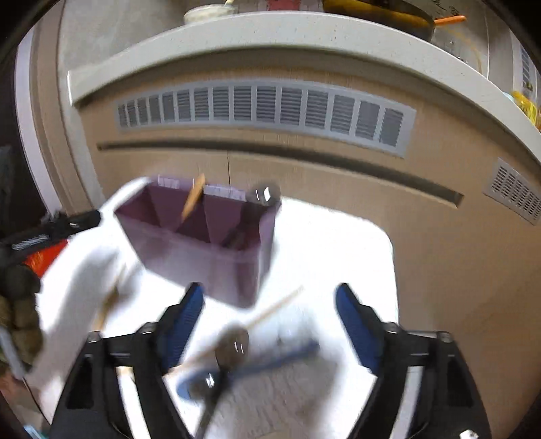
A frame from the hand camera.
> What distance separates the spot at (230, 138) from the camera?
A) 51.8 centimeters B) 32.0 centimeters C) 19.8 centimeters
B
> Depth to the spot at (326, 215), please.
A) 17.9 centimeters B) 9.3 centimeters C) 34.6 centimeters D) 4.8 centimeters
C
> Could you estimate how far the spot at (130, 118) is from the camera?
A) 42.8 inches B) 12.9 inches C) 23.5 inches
B
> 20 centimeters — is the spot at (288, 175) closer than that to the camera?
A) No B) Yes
A
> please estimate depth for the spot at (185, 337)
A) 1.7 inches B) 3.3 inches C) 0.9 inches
B
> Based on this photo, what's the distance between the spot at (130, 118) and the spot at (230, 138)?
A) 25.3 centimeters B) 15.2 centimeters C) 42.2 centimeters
A
